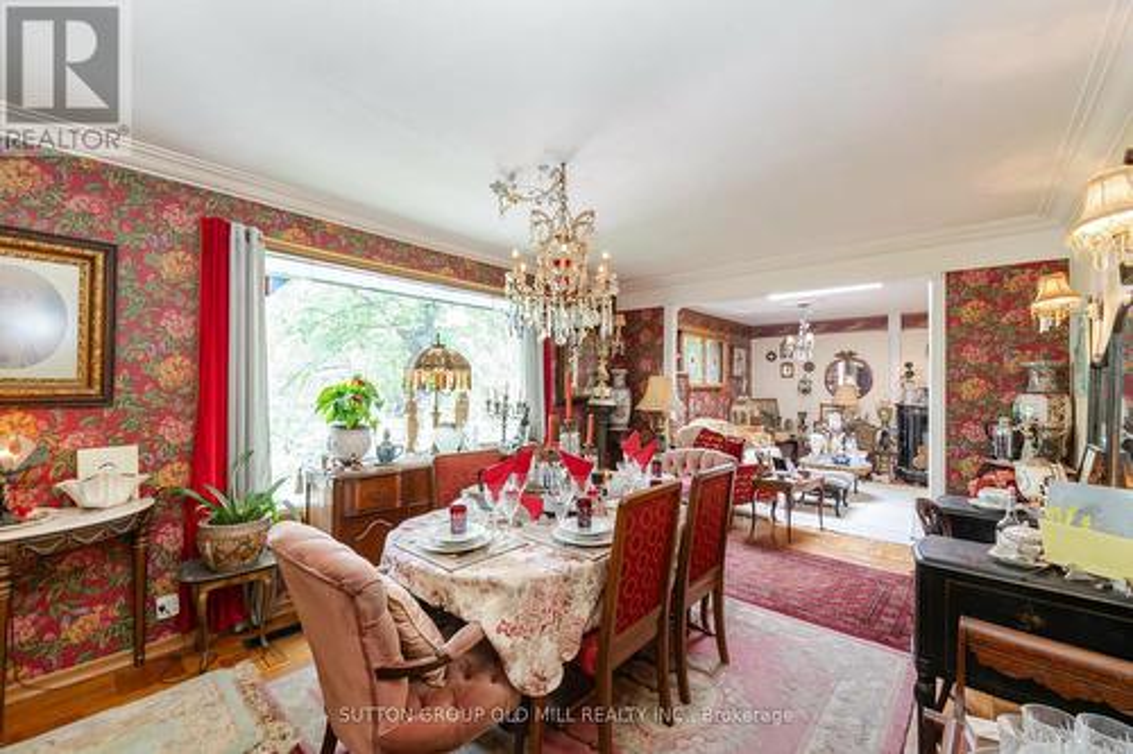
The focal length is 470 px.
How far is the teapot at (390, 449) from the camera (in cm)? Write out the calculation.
Edges: (387, 429), (387, 464)
Actual size: about 25.2 cm
Size in the image = 464 - 429 = 35 px
Distance from the camera = focal length * actual size / size in the image = 470 * 25.2 / 35 = 338.4 cm
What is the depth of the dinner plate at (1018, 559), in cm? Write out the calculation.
Edges: (988, 550), (1046, 568)
Actual size: about 19.7 cm
Size in the image = sqrt((1046 - 988)^2 + (568 - 550)^2) = 61 px
Distance from the camera = focal length * actual size / size in the image = 470 * 19.7 / 61 = 151.8 cm
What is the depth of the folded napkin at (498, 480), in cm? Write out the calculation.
Edges: (510, 457), (489, 494)
Actual size: about 19.1 cm
Size in the image = sqrt((510 - 489)^2 + (494 - 457)^2) = 43 px
Distance from the camera = focal length * actual size / size in the image = 470 * 19.1 / 43 = 208.8 cm
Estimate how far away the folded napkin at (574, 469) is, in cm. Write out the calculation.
Edges: (559, 454), (593, 468)
Actual size: about 18.7 cm
Size in the image = sqrt((593 - 559)^2 + (468 - 454)^2) = 37 px
Distance from the camera = focal length * actual size / size in the image = 470 * 18.7 / 37 = 237.5 cm
